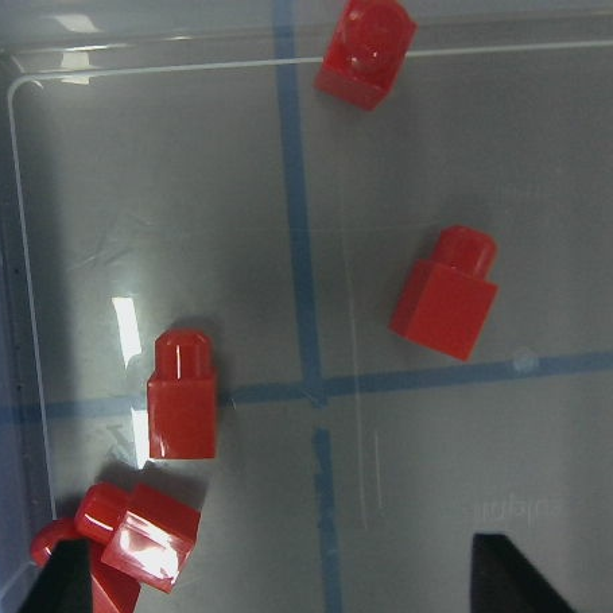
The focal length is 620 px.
side-to-side offset of the red block @ (373, 34) from fingertips
Use cm. Use signs: + is left.
-4.5

From the tips of the fingers, how far forward along the approach axis is the red block @ (373, 34) (cm)?
11.1

How far do you have to raise or lower the gripper, in its own frame, to point straight at the red block @ (373, 34) (cm)? Count down as positive.
-16.4

